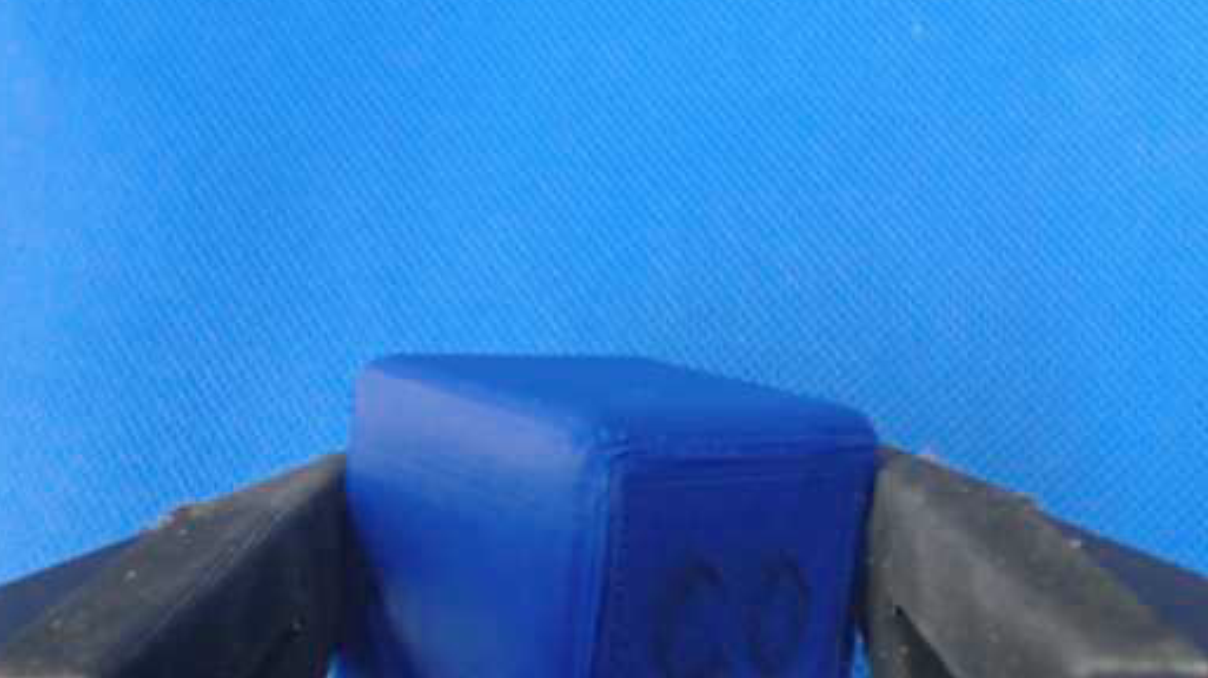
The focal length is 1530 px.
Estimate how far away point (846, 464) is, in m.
0.138
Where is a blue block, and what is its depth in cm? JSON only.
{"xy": [596, 582], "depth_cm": 12.3}
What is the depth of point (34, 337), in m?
0.200
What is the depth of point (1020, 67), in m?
0.203
